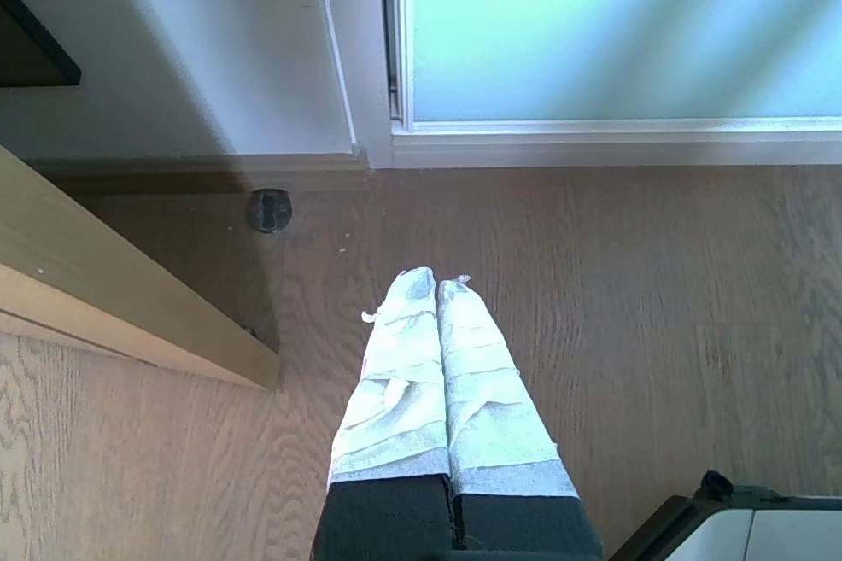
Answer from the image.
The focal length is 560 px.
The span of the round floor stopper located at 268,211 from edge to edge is 0.064 meters.
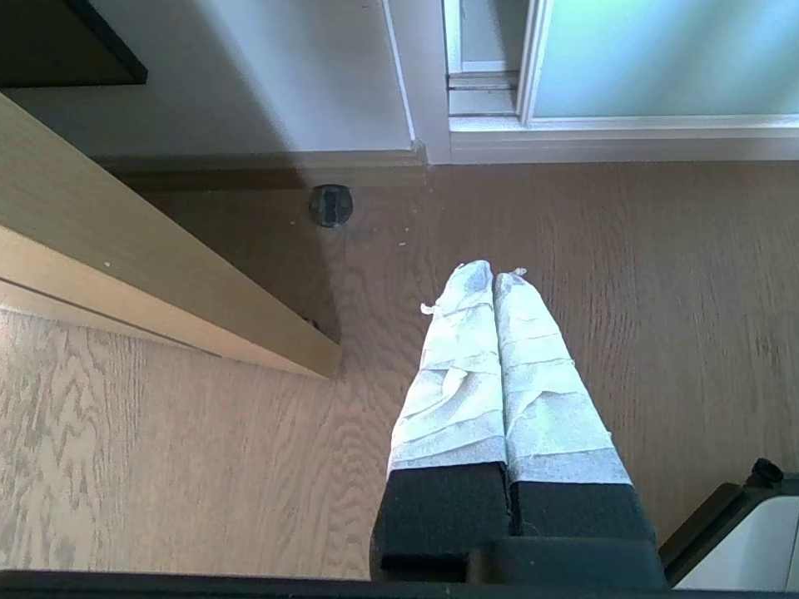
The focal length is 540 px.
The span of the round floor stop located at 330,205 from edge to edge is 0.064 meters.
